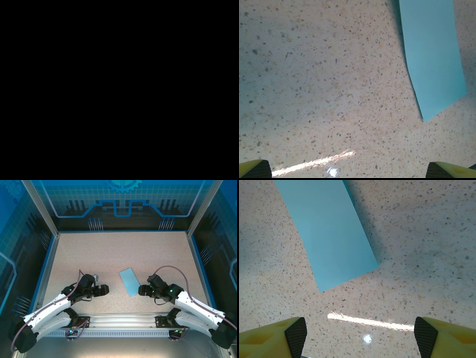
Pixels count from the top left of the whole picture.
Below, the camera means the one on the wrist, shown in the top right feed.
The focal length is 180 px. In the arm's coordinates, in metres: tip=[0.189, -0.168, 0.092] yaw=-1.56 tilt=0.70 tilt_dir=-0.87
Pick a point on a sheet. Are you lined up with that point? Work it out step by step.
Sheet: pixel (431, 52)
Where the gripper would land if lowered straight down: (298, 136)
Gap right in the picture ≈ 0.193 m
Gap up in the picture ≈ 0.098 m
Picture right, in the arm's axes = (cos(yaw), sin(yaw)) = (cos(-1.56), sin(-1.56)) = (0.011, -1.000)
Picture up, in the arm's axes = (-sin(yaw), cos(yaw)) = (1.000, 0.011)
Move = gap right × picture right + gap up × picture up = 0.193 × (0.011, -1.000) + 0.098 × (1.000, 0.011) = (0.100, -0.192) m
Goal = tip + move = (0.189, -0.168) + (0.100, -0.192) = (0.289, -0.360) m
Length of the move = √(0.100² + (-0.192)²) = 0.216 m
Lined up (within 0.02 m)? 0.216 ≥ 0.02, so no
